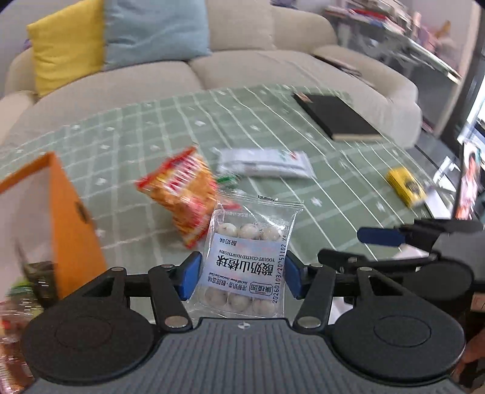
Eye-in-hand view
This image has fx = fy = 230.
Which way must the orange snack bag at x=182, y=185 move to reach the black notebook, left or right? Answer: right
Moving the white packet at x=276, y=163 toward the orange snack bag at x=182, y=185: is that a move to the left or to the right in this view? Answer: left
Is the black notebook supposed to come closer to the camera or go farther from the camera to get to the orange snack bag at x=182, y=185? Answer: closer
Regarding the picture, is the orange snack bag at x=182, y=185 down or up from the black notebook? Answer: down
